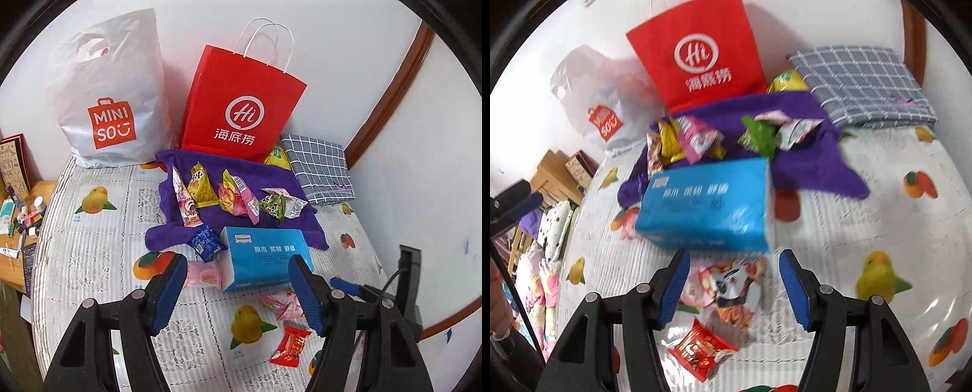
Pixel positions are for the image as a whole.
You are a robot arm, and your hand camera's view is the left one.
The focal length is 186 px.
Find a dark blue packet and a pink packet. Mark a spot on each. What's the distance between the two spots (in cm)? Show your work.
Dark blue packet: at (205, 241), depth ≈ 26.6 cm
Pink packet: at (202, 274), depth ≈ 25.2 cm
Gap across the image ≈ 4.7 cm
Depth gap = 26.6 - 25.2 = 1.4 cm
Total distance = sqrt(gap across the image^2 + depth gap^2) = sqrt(4.7^2 + 1.4^2) = 4.9 cm
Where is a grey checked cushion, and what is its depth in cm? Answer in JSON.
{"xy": [319, 172], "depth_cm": 56.4}
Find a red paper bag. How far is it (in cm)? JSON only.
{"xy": [241, 112], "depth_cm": 35.0}
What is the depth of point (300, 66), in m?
0.38
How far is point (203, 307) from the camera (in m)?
0.24
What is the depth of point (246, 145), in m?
0.43
